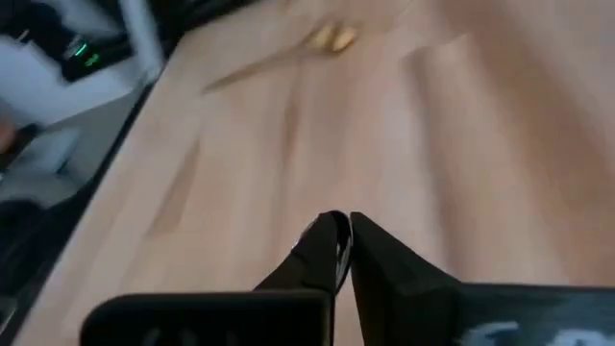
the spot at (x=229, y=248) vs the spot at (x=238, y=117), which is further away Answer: spot at (x=238, y=117)
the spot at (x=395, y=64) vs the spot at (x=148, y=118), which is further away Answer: spot at (x=148, y=118)
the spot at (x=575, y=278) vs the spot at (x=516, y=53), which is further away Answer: spot at (x=516, y=53)
